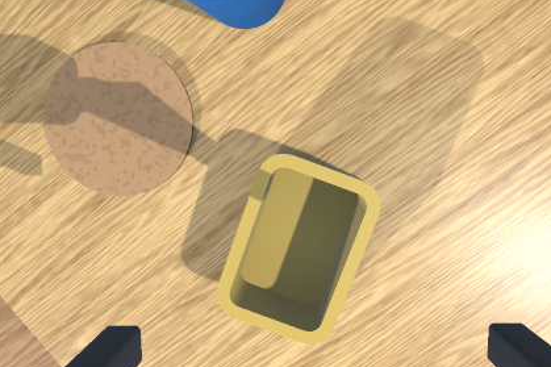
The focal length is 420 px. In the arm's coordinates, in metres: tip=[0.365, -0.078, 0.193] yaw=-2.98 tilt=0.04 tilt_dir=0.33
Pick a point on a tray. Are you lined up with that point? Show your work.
Tray: pixel (297, 247)
Going straight down, the gripper lands at: (312, 239)
Offset right in the image ≈ -0.009 m
Offset up in the image ≈ -0.006 m
Image right, in the arm's axes = (cos(yaw), sin(yaw)) = (cos(-2.98), sin(-2.98)) = (-0.987, -0.161)
Image up, in the arm's axes = (-sin(yaw), cos(yaw)) = (0.161, -0.987)
Move = offset right · image right + offset up · image up = -0.009 · (-0.987, -0.161) + (-0.006) · (0.161, -0.987) = (0.008, 0.007) m
Goal = tip + move = (0.365, -0.078) + (0.008, 0.007) = (0.373, -0.071) m
Distance to move = √(0.008² + 0.007²) = 0.011 m
Lined up (within 0.02 m)? 0.011 < 0.02, so yes
